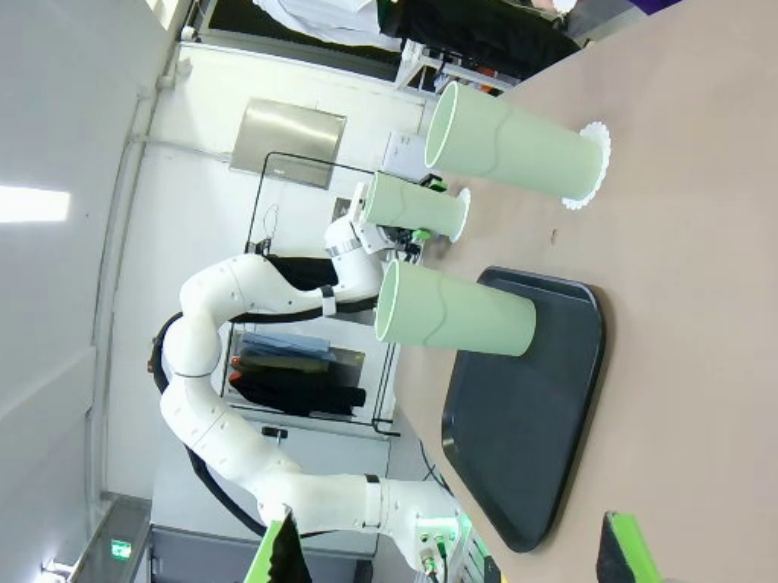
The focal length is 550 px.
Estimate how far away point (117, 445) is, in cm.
394.2
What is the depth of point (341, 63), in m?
3.883
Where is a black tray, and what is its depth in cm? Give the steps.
Location: (513, 420)
Edges: (487, 514), (551, 278)
Size in the image = √((551 − 487)² + (514 − 278)²) = 245 px
Real size ≈ 26.4 cm
Distance = focal length × real size ÷ size in the image = 550 × 26.4 ÷ 245 = 59.3 cm
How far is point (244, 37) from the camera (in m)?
3.664
